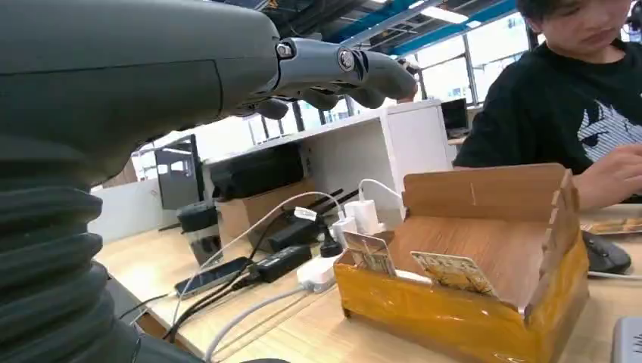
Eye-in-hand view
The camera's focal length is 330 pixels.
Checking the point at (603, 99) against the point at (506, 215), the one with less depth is the point at (506, 215).
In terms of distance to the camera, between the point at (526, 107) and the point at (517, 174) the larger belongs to the point at (526, 107).
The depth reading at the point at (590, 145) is six hundred forty millimetres.
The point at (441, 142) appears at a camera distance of seven hundred fifteen millimetres.
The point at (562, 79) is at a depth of six hundred fifty-five millimetres.
